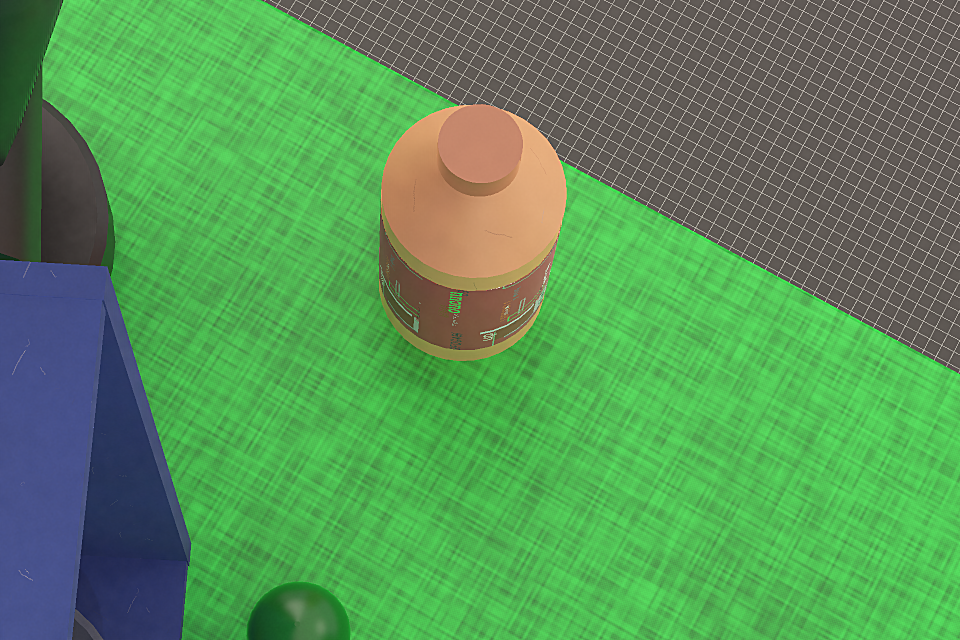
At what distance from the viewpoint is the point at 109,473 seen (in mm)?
775

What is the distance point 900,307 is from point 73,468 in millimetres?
1102

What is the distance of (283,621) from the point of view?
867 millimetres

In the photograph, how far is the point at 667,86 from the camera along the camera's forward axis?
1657mm

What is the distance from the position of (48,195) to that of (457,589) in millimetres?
225

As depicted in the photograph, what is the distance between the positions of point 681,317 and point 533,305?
7.2 centimetres

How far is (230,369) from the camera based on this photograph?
36.90 inches

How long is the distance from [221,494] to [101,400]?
23.5 cm

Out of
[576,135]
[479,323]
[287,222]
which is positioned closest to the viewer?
[479,323]

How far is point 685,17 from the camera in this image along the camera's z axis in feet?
5.494

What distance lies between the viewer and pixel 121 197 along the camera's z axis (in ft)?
3.143

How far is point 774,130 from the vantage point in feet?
5.414

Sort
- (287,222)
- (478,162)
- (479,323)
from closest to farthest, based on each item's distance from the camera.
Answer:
(478,162) < (479,323) < (287,222)

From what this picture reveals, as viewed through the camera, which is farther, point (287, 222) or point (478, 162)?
point (287, 222)

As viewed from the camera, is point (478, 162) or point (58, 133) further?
point (58, 133)

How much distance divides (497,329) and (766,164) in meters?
0.765

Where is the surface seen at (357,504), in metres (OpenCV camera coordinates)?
(-0.049, 0.073, 0.923)

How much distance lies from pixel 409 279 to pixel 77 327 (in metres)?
0.287

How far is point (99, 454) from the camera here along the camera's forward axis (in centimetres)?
75.2

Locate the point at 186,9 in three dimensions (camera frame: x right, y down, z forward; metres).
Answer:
(-0.125, -0.132, 0.986)

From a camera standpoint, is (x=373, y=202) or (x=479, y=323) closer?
(x=479, y=323)

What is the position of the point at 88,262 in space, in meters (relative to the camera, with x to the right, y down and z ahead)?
(-0.154, -0.023, 0.912)

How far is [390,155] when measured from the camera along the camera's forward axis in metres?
0.858
